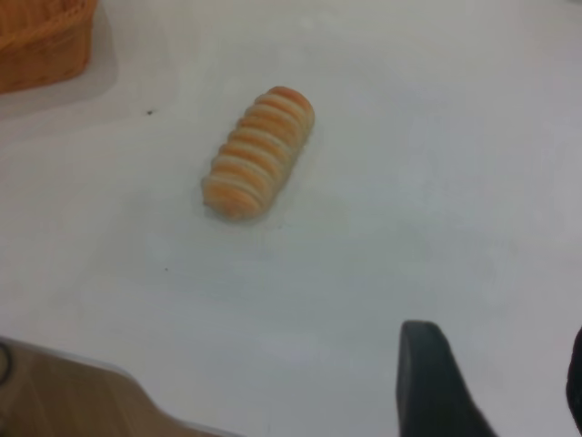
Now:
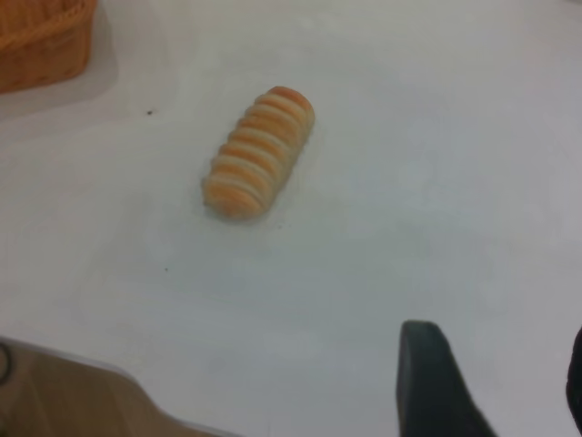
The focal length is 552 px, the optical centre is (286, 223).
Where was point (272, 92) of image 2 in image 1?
[272, 92]
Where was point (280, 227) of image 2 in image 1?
[280, 226]
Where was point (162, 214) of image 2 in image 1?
[162, 214]
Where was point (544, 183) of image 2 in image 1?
[544, 183]
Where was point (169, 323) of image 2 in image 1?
[169, 323]
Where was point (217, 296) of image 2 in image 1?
[217, 296]
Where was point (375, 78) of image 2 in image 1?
[375, 78]
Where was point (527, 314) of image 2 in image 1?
[527, 314]
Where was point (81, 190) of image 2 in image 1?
[81, 190]
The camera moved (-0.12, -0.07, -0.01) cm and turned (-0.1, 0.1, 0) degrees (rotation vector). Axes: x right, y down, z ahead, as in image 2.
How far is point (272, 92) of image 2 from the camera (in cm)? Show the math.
Same point in image 1: (272, 92)
Lens distortion: small
Without the rotation = (272, 92) rotated by (0.1, -0.1, 0) degrees = (271, 91)
Parallax in x = 271 - 272 = -1 px, too small to triangulate
Depth by eye ≈ 52.3 cm
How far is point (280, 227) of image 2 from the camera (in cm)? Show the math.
Same point in image 1: (280, 226)
Lens distortion: small
Without the rotation = (280, 226) rotated by (0.1, -0.1, 0) degrees = (279, 225)
Parallax in y = 225 - 227 = -2 px, too small to triangulate
Depth by eye ≈ 49.2 cm
